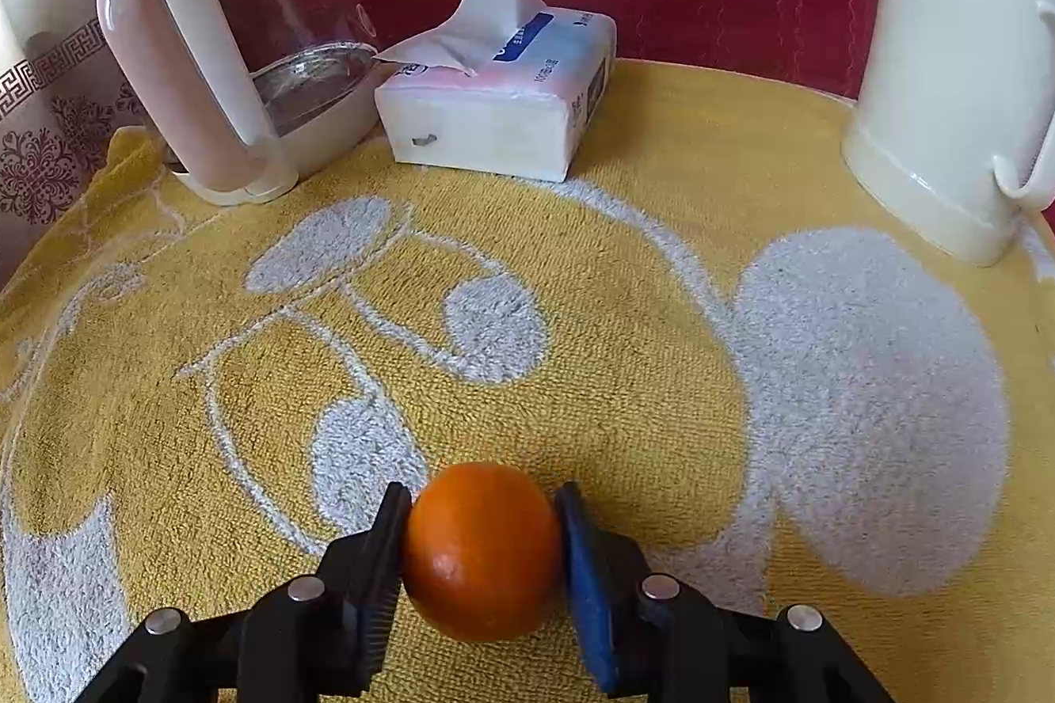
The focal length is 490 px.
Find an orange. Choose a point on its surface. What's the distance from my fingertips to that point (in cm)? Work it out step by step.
Where the fingertips would meet: pixel (482, 510), depth ≈ 12.9 cm
Orange: pixel (481, 537), depth ≈ 9.2 cm
Forward = object depth − fingertip depth = 9.2 − 12.9 = -3.7 cm
Right of the fingertips ≈ 0.0 cm
Down from the fingertips ≈ -0.5 cm
Total distance = √(forward² + right² + down²) = √((-3.7)² + 0.0² + (-0.5)²) = 3.7 cm
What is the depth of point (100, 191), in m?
0.263
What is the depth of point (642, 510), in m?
0.123
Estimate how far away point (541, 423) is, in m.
0.140
